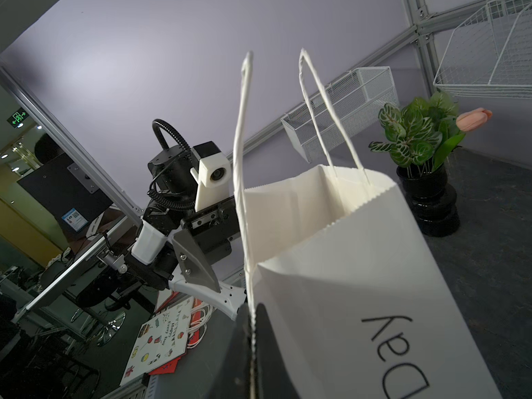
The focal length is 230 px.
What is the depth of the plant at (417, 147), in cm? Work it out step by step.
Physical size: about 15.0 cm
Edges: (408, 104), (424, 174)
Size in pixels = sqrt((424 - 408)^2 + (174 - 104)^2) = 72 px
Depth = focal length * physical size / size in pixels = 230 * 15.0 / 72 = 47.9 cm
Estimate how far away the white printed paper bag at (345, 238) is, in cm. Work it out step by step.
Physical size: about 8.5 cm
Edges: (247, 287), (408, 208)
Size in pixels = sqrt((408 - 247)^2 + (287 - 208)^2) = 179 px
Depth = focal length * physical size / size in pixels = 230 * 8.5 / 179 = 10.9 cm
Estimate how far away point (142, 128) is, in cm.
69.4
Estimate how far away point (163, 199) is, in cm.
35.6
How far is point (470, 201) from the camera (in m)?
0.590
